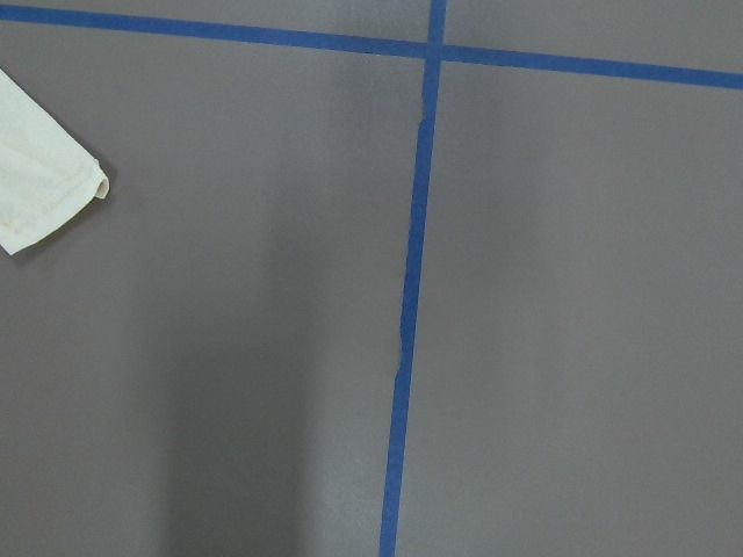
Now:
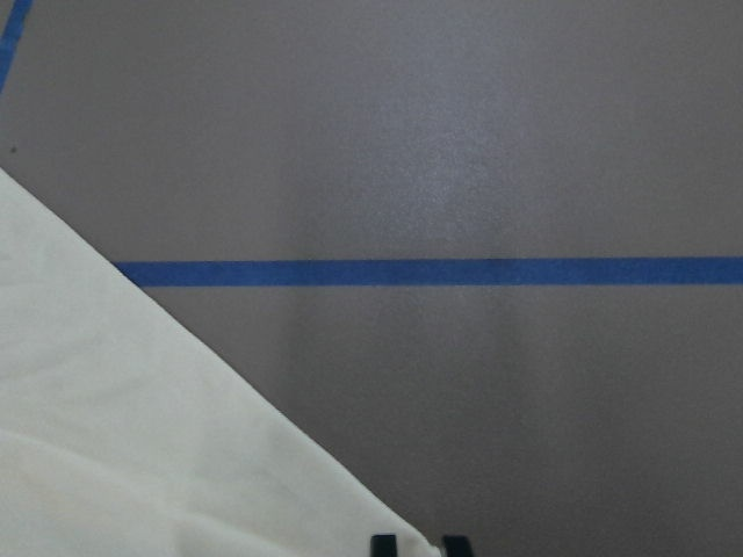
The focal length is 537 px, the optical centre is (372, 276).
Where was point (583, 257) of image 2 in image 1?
[198, 21]
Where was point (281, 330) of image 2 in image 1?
[28, 48]
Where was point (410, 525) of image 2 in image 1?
[88, 149]
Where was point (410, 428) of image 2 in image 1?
[93, 105]
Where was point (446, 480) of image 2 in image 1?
[108, 131]
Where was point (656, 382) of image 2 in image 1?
[220, 92]
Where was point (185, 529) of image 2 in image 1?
out of view
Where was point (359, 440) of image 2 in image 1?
[66, 109]
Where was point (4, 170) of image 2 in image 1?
out of view
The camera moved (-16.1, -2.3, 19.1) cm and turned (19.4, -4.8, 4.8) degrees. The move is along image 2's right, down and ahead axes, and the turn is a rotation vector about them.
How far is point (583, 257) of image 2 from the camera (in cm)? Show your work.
Same point in image 1: (198, 21)
Lens distortion: small
With the camera's turn undone = (198, 21) rotated by (-19.4, 4.8, -4.8) degrees = (248, 234)
Parallax in x = 248 - 583 = -335 px
Pixels from centre = 248 - 372 = -124 px
Depth = (focal length · move right - pixels from centre · move ahead) / parallax = (537 · (-16.1) - (-124) · 19.1) / (-335) = (-8645.7 - (-2368.4)) / (-335) = -6277.3 / (-335) = 18.7 cm
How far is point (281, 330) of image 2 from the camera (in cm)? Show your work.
Same point in image 1: (28, 48)
Lens distortion: small
With the camera's turn undone = (28, 48) rotated by (-19.4, 4.8, -4.8) degrees = (101, 271)
Parallax in x = 101 - 281 = -180 px
Pixels from centre = 101 - 372 = -271 px
Depth = (focal length · move right - pixels from centre · move ahead) / parallax = (537 · (-16.1) - (-271) · 19.1) / (-180) = (-8645.7 - (-5176.1)) / (-180) = -3469.6 / (-180) = 19.3 cm
